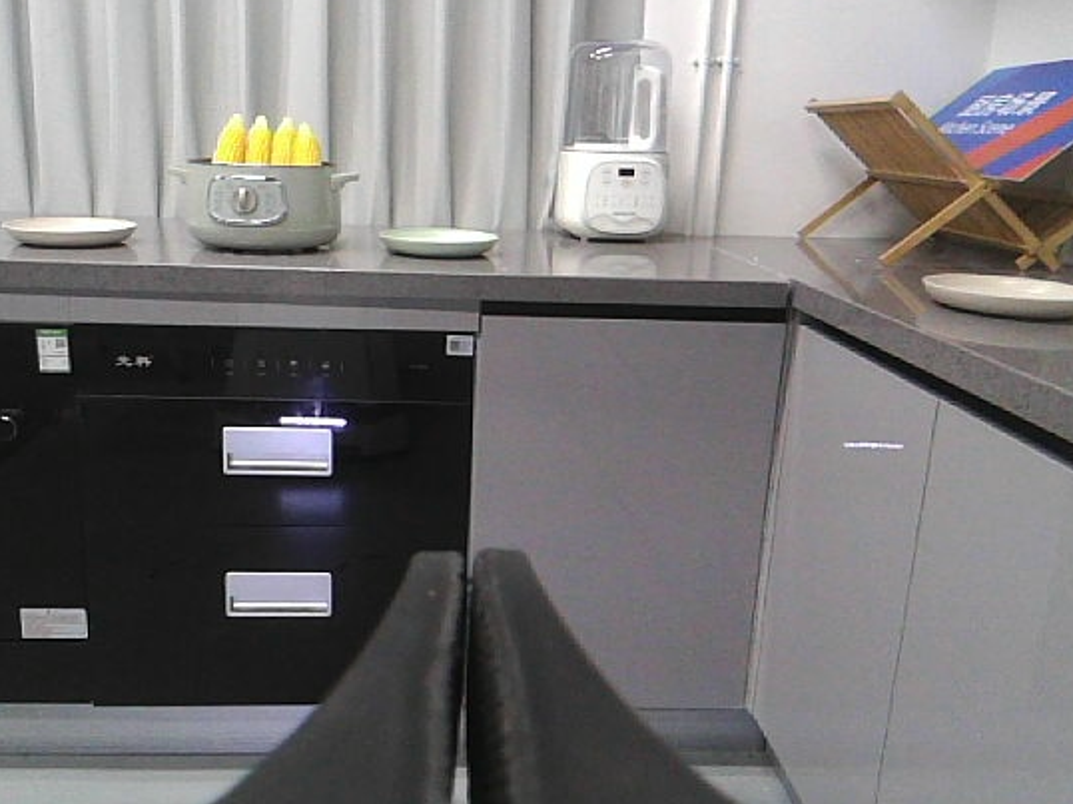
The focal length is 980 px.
In the real world, how wide is the pot? Tell me briefly.
roughly 0.13 m

Length of the pot? Tell me briefly.
Looks like 0.24 m.

Compute the depth of the pot in camera coordinates. Tell me briefly.
Looks like 1.49 m.

